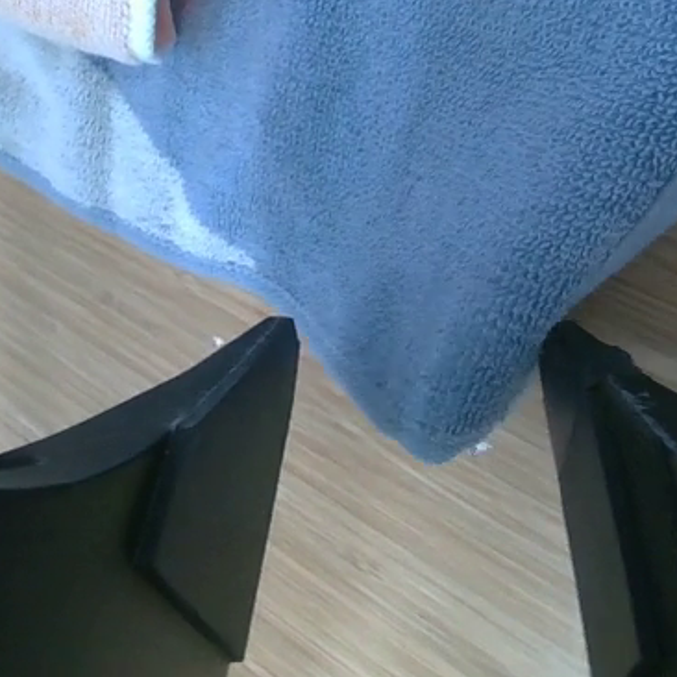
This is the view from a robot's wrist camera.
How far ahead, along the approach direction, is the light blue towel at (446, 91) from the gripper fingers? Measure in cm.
2.9 cm in the pointing direction.

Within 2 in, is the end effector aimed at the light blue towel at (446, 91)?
yes

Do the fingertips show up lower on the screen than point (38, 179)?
Yes.

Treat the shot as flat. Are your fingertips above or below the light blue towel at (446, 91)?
In the shot, the fingertips are below the light blue towel at (446, 91).

